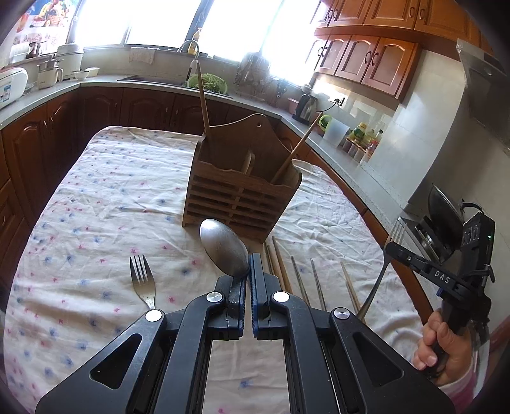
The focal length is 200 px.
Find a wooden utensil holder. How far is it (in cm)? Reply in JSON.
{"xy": [250, 204], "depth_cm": 28.1}
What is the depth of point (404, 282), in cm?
40.8
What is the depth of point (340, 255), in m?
0.380
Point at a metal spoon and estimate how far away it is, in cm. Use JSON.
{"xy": [225, 249], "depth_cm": 9.3}
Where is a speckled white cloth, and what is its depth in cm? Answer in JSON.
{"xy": [117, 204], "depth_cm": 27.7}
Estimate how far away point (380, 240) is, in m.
0.525
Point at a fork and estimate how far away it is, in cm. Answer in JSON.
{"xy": [144, 285], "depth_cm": 20.4}
